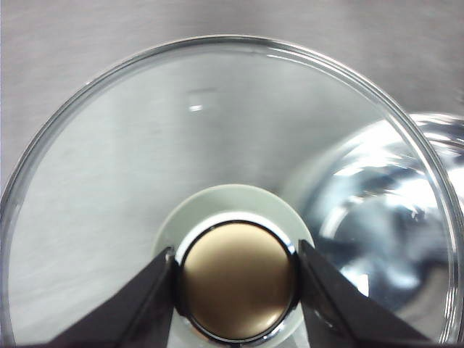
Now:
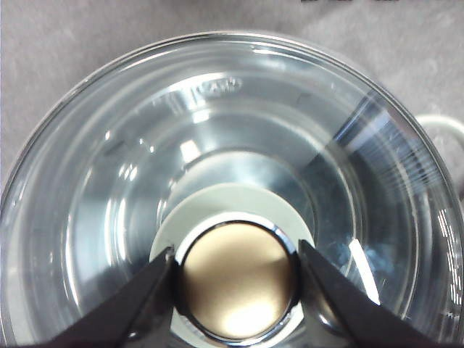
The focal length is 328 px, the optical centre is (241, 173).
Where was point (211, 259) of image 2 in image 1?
moved
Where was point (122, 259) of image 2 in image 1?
hidden
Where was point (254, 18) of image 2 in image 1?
[428, 105]
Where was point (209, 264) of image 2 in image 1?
moved
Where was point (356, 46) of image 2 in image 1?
out of view
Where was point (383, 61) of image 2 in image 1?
out of view
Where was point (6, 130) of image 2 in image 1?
[217, 122]
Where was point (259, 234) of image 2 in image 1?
moved
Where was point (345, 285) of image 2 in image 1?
on the gripper
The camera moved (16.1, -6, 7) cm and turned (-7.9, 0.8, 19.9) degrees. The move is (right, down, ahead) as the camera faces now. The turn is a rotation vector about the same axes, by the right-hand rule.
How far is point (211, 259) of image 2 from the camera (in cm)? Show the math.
Match in image 1: it moved, so can't triangulate
Estimated depth ≈ 10.4 cm
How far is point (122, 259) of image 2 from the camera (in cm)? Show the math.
Match in image 1: hidden, so can't triangulate
Estimated depth ≈ 24.4 cm
